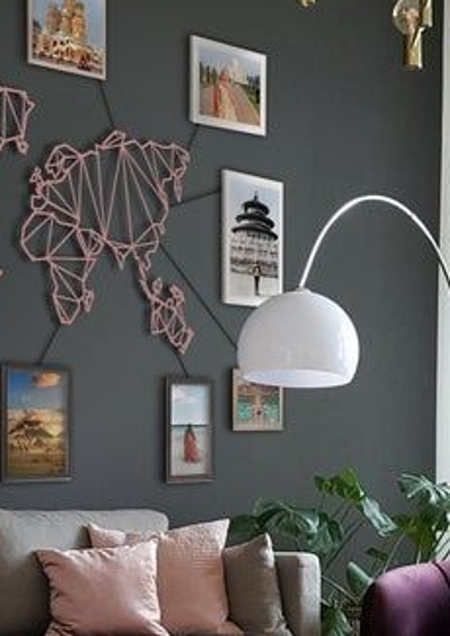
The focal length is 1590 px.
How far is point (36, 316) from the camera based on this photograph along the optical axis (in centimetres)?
585

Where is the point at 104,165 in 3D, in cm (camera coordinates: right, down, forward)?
(-46, -59, 615)

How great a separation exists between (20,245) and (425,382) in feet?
8.50

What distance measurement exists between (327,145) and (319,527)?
182 centimetres

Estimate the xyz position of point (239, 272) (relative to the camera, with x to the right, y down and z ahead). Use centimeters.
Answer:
(6, -19, 670)

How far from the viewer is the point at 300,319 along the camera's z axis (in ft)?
17.1

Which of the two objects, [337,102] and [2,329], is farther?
[337,102]

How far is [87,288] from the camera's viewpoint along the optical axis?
19.8ft

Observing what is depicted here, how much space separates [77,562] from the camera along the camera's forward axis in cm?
527

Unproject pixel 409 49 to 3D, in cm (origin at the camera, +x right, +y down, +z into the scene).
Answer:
(50, -72, 439)

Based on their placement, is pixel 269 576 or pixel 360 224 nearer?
pixel 269 576

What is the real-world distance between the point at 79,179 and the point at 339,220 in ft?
5.23

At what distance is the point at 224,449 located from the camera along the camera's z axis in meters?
6.61

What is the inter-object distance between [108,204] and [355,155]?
1592 mm

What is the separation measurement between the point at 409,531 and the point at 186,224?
152 cm

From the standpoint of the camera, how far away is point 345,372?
5286mm

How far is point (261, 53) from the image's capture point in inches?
271

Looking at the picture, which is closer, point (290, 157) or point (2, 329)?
point (2, 329)

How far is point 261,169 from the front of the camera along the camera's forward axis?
6.86 metres

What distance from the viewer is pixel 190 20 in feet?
21.6

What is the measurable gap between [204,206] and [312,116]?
33.2 inches
